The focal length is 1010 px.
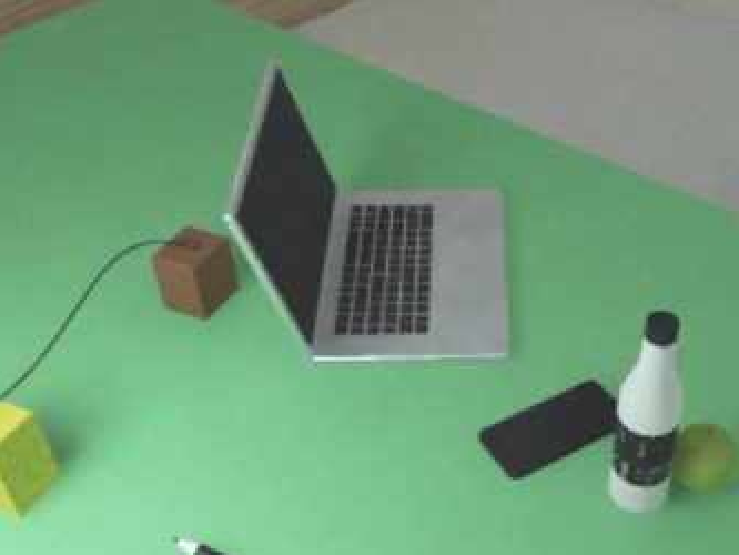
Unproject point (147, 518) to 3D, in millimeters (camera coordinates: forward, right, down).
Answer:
(1035, -217, 240)

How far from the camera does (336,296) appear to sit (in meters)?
1.263

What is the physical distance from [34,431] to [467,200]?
2.103 feet

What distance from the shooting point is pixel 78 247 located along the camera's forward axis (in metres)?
1.401

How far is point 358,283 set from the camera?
1.279 meters

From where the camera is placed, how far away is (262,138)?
1.204m

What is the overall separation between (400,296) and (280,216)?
6.94 inches

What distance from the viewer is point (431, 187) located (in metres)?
1.455

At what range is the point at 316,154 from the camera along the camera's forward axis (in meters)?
1.381

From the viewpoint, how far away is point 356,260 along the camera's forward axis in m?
1.314

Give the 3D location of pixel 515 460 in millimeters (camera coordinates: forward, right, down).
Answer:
(1036, 152, 191)

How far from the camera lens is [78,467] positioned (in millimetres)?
1098
